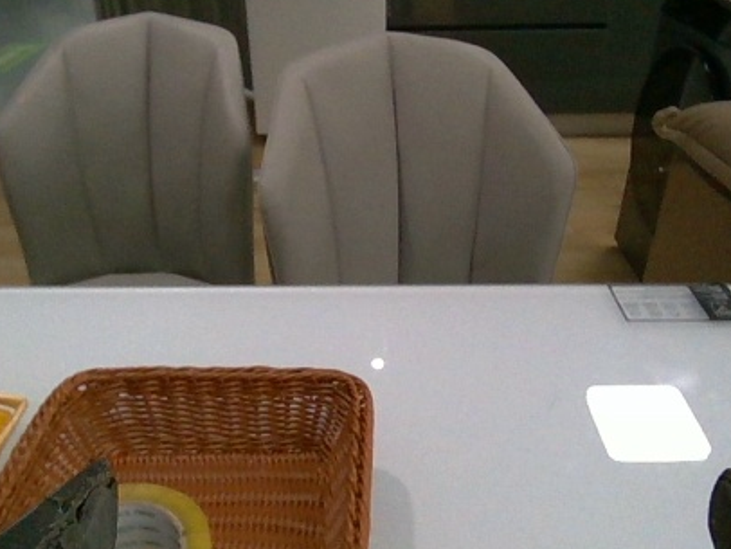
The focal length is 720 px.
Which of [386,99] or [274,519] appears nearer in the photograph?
[274,519]

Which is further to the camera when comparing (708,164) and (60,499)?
(708,164)

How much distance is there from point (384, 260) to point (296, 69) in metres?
0.294

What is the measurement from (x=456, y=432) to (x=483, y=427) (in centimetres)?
2.6

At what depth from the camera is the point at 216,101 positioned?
1085 mm

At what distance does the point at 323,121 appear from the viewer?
100.0 cm

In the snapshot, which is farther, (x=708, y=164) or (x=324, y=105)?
(x=708, y=164)

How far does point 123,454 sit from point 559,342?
44.2 centimetres

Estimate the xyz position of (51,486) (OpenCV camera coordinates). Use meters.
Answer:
(-0.226, 0.153, 0.501)

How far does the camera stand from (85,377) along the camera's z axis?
562mm

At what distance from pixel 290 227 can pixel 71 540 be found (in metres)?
0.896

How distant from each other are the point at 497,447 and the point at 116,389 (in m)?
0.316

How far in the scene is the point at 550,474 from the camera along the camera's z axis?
22.46 inches

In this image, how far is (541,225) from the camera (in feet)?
3.352

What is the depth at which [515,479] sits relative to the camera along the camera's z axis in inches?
22.10

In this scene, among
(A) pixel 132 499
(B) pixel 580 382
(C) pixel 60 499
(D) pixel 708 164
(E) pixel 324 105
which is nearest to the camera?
(C) pixel 60 499

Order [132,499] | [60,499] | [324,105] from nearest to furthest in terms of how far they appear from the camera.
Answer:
[60,499] < [132,499] < [324,105]

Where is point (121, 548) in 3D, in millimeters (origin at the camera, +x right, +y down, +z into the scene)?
(-166, 186, 470)

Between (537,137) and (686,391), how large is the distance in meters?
0.447

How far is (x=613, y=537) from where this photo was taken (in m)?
0.515

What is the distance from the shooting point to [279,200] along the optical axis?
953 millimetres

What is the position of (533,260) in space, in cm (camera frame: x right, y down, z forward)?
(24.2, -2.0, 104.2)

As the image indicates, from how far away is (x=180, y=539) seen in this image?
43.7cm
